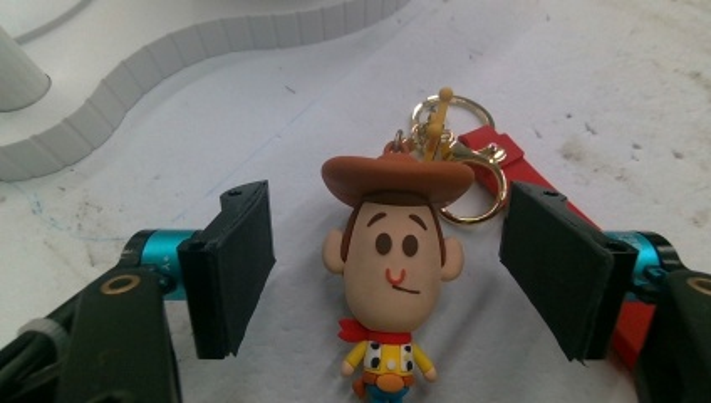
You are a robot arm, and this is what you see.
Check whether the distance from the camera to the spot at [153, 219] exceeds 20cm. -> no
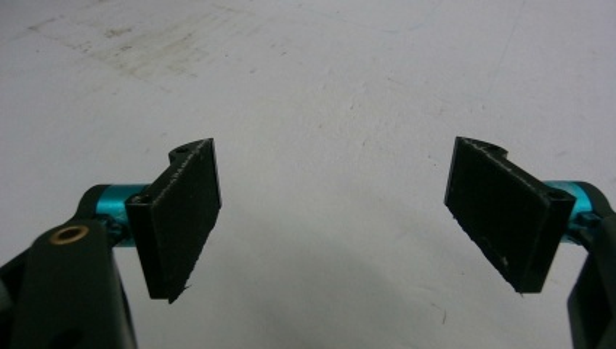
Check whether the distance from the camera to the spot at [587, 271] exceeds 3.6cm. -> yes
